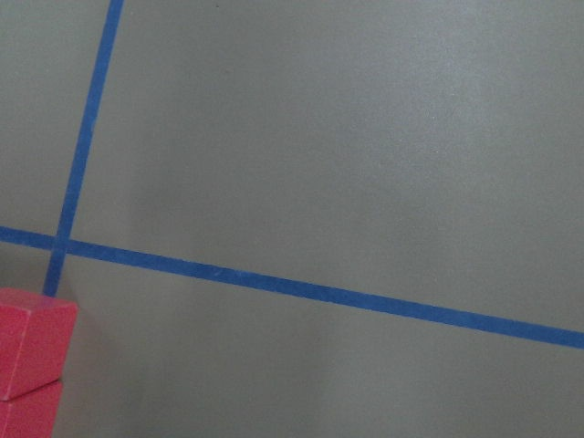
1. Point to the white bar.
Not in view.
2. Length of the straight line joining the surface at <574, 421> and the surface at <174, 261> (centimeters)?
26.9 cm.
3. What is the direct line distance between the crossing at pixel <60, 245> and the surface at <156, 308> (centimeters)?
8.0 cm.
